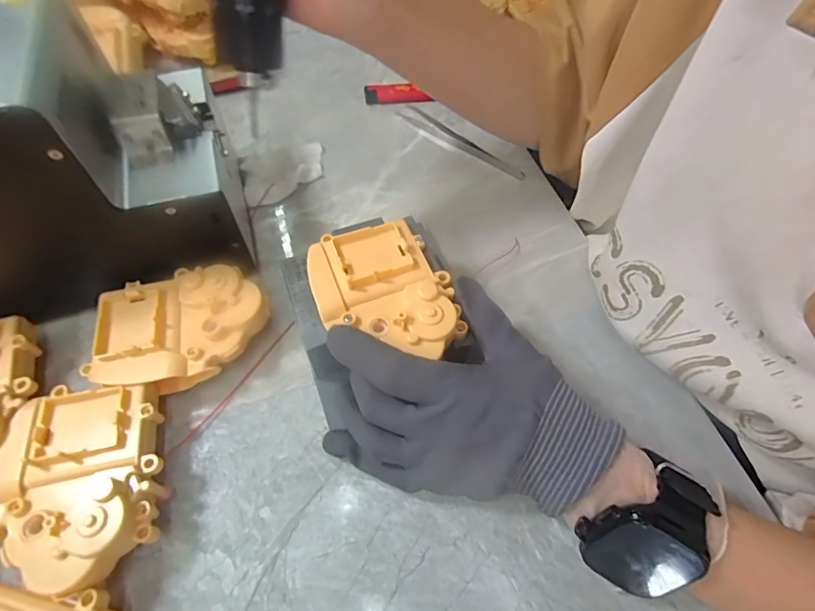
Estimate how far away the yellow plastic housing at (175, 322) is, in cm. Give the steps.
Edge pixels: (79, 369), (269, 316)
Physical size parallel to the image plane ≈ 12.2 cm
Size in pixels = √((269 − 79)² + (369 − 316)²) = 197 px
Focal length ≈ 440 px
Distance = focal length × physical size ÷ size in pixels = 440 × 12.2 ÷ 197 = 27.2 cm
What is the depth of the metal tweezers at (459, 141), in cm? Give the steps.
Edge pixels: (403, 109), (520, 180)
Physical size parallel to the image plane ≈ 12.2 cm
Size in pixels = √((520 − 403)² + (180 − 109)²) = 137 px
Distance = focal length × physical size ÷ size in pixels = 440 × 12.2 ÷ 137 = 39.2 cm
